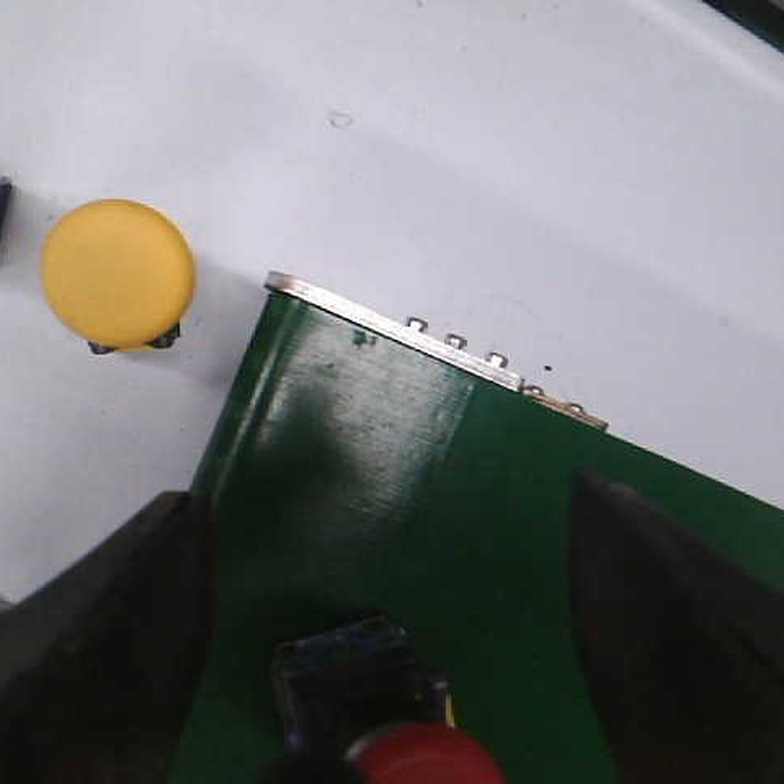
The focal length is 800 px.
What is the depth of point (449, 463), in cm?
23.6
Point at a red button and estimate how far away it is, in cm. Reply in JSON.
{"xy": [415, 752], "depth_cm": 16.9}
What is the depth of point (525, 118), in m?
0.315
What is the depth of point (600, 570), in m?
0.113
